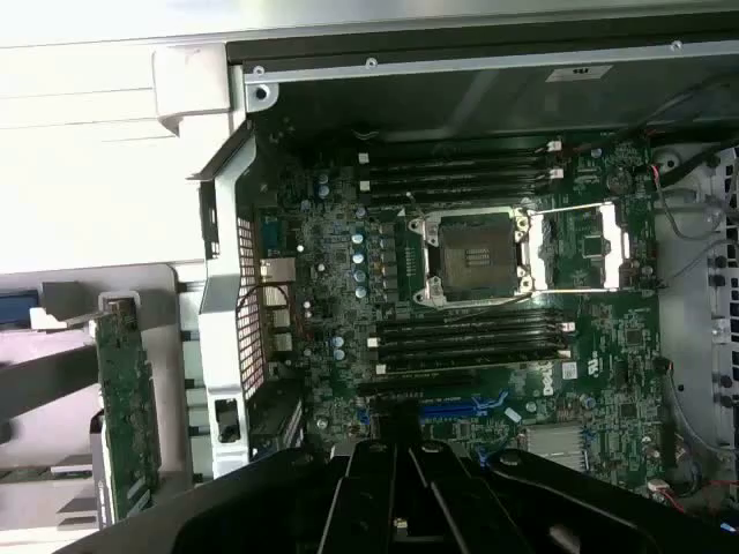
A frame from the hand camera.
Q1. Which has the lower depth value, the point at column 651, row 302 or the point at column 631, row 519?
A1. the point at column 631, row 519

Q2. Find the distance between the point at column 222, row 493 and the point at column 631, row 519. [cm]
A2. 7.5 cm

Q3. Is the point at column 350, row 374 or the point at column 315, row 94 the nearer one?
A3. the point at column 315, row 94

